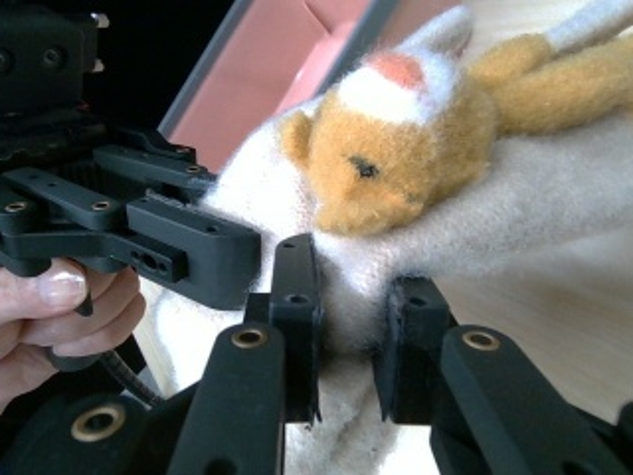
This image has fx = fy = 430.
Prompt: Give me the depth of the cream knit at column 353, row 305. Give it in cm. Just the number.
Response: 8.9

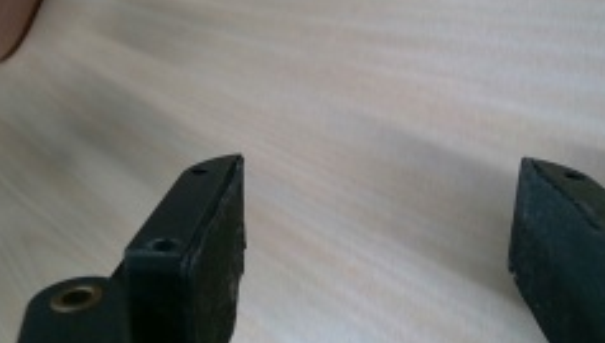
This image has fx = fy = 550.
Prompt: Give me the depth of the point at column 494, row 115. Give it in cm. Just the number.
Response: 13.3

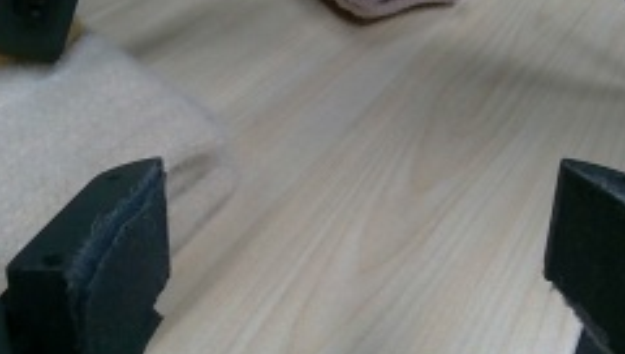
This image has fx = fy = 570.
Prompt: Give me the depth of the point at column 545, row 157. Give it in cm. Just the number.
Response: 23.3

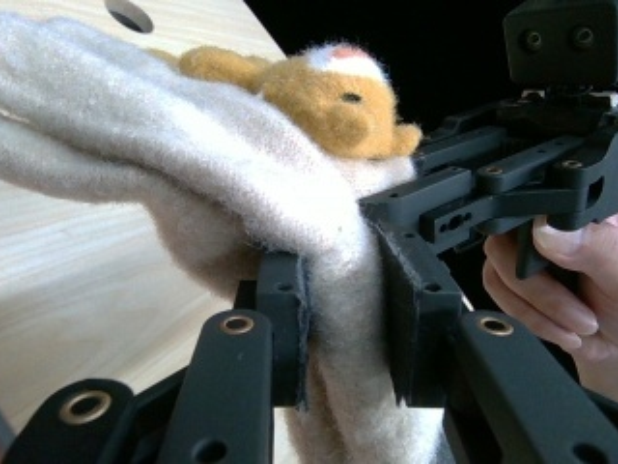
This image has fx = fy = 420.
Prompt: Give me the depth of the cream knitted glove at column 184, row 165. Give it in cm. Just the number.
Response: 8.7

